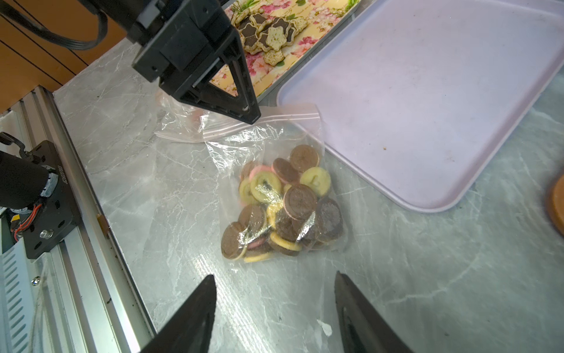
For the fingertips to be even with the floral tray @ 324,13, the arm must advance 345 mm.
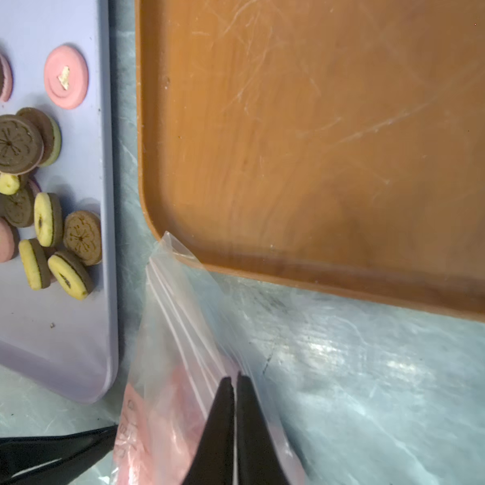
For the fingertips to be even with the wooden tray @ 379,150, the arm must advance 48 mm.
